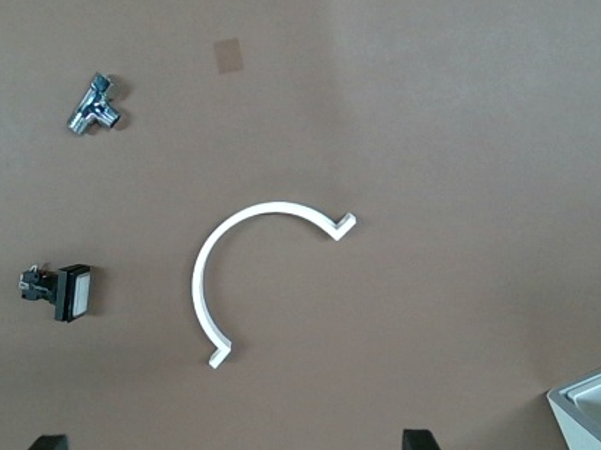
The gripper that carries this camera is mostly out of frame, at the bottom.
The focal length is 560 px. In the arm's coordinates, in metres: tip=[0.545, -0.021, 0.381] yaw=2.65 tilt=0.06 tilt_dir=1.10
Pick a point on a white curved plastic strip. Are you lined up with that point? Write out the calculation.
White curved plastic strip: at (336, 231)
Spot straight below the gripper: (263, 236)
Gap right in the image ≈ 0.069 m
Gap up in the image ≈ 0.006 m
Image right, in the arm's axes = (cos(yaw), sin(yaw)) = (cos(2.65), sin(2.65)) = (-0.882, 0.472)
Image up, in the arm's axes = (-sin(yaw), cos(yaw)) = (-0.472, -0.882)
Move = gap right · image right + gap up · image up = 0.069 · (-0.882, 0.472) + 0.006 · (-0.472, -0.882) = (-0.064, 0.027) m
New position = tip + move = (0.545, -0.021) + (-0.064, 0.027) = (0.481, 0.006) m
Length of the move = √((-0.064)² + 0.027²) = 0.069 m
Lined up (within 0.02 m)? 0.069 ≥ 0.02, so no
